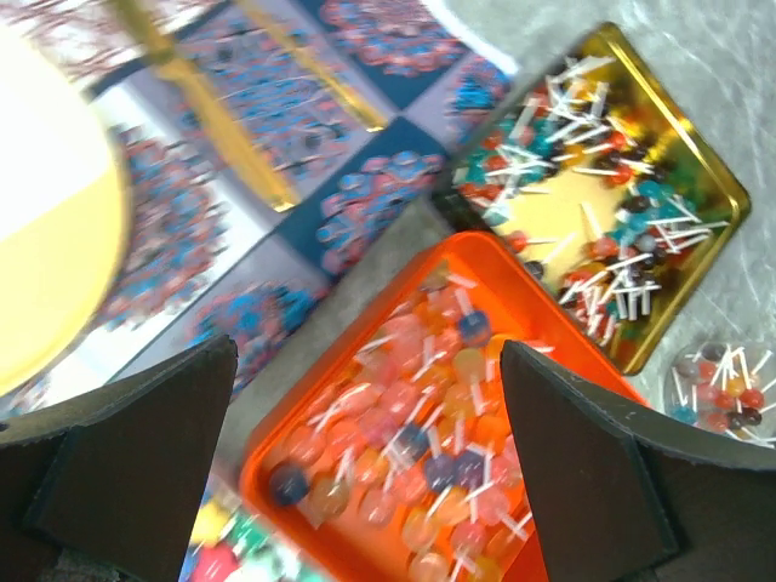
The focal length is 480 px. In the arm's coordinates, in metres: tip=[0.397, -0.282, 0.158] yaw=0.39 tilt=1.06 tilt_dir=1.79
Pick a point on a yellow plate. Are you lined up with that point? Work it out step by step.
Yellow plate: pixel (66, 200)
Spot straight below the gripper: (308, 356)
Error right in the picture ~ -0.130 m
Error up in the picture ~ 0.077 m
Picture right, in the arm's axes = (cos(yaw), sin(yaw)) = (cos(0.39), sin(0.39)) = (0.925, 0.380)
Picture up, in the arm's axes = (-sin(yaw), cos(yaw)) = (-0.380, 0.925)
Move = error right * picture right + error up * picture up = -0.130 * (0.925, 0.380) + 0.077 * (-0.380, 0.925) = (-0.150, 0.022) m
Target = tip + move = (0.397, -0.282) + (-0.150, 0.022) = (0.247, -0.260) m
Length of the move = sqrt((-0.150)**2 + 0.022**2) = 0.152 m
Lined up (within 0.02 m)? 0.152 >= 0.02, so no
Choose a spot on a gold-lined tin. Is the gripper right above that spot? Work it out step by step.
Gold-lined tin: pixel (701, 178)
Spot straight below the gripper: (308, 356)
Error right in the picture ~ 0.270 m
Error up in the picture ~ 0.129 m
Picture right, in the arm's axes = (cos(yaw), sin(yaw)) = (cos(0.39), sin(0.39)) = (0.925, 0.380)
Picture up, in the arm's axes = (-sin(yaw), cos(yaw)) = (-0.380, 0.925)
Move = error right * picture right + error up * picture up = 0.270 * (0.925, 0.380) + 0.129 * (-0.380, 0.925) = (0.201, 0.222) m
Target = tip + move = (0.397, -0.282) + (0.201, 0.222) = (0.598, -0.060) m
Length of the move = sqrt(0.201**2 + 0.222**2) = 0.299 m
Lined up (within 0.02 m)? 0.299 >= 0.02, so no
